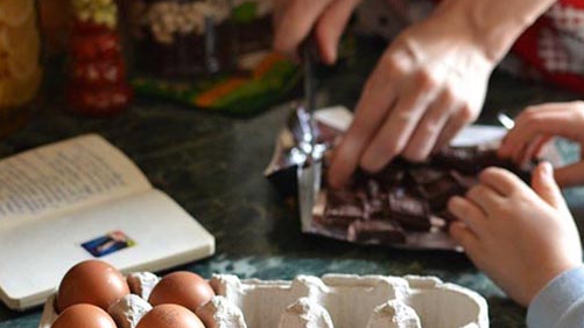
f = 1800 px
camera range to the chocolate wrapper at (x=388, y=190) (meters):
1.161
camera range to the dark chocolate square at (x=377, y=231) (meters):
1.122
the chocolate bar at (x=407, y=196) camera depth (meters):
1.154
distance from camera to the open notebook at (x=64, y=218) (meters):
1.144
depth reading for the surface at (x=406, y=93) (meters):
1.161
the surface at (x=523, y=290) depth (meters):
1.057
